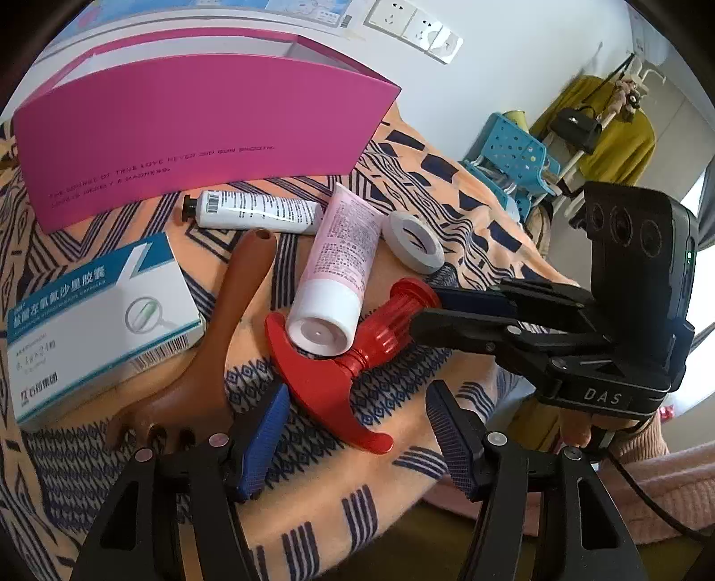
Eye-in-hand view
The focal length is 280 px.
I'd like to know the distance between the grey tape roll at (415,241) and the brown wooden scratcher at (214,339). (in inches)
About 6.6 inches.
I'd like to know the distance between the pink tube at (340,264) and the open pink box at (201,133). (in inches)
About 5.2 inches.
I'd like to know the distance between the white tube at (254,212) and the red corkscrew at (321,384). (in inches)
About 4.4 inches.
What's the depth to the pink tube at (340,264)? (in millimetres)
About 139 millimetres.
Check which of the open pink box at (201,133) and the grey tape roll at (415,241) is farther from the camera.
The grey tape roll.
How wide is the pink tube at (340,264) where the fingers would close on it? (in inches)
About 1.3 inches.
